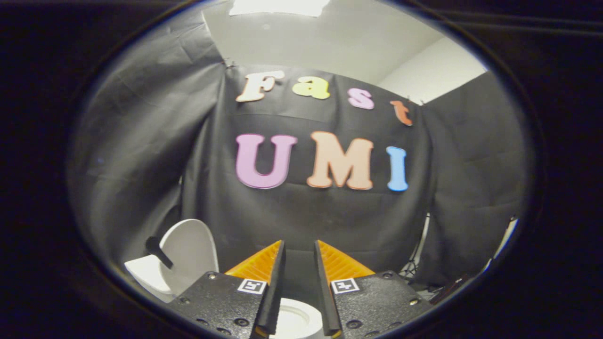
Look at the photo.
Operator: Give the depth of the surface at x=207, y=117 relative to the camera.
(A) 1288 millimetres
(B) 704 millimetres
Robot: B
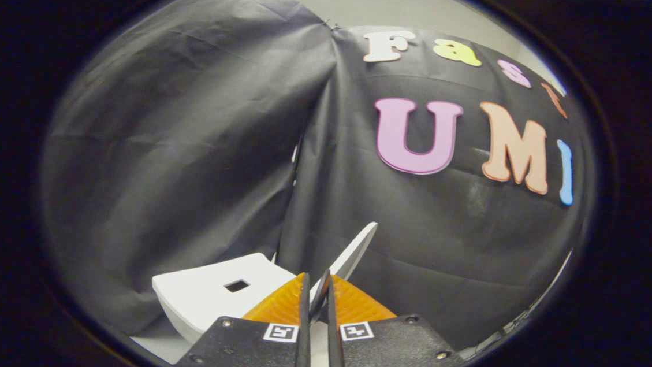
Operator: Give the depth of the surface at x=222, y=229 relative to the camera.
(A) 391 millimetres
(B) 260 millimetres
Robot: A
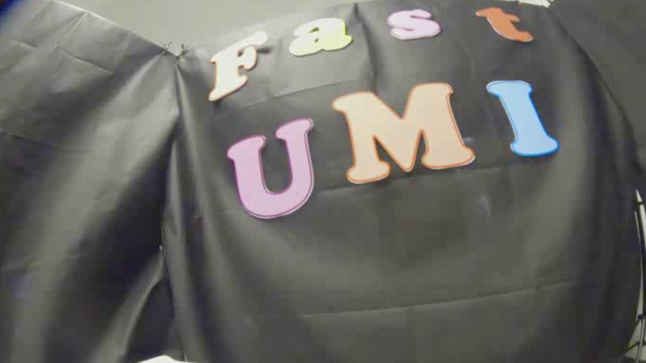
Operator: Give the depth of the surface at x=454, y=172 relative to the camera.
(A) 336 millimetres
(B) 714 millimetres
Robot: B
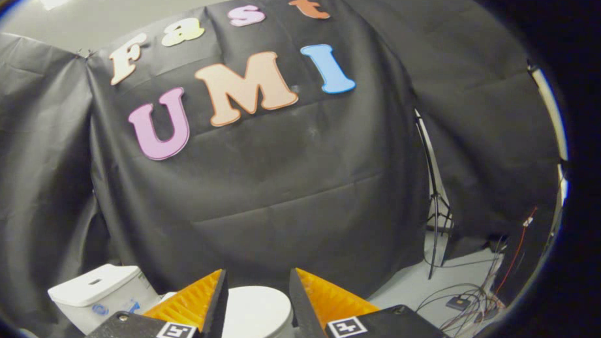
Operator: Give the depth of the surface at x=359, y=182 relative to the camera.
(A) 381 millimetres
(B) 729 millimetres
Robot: B
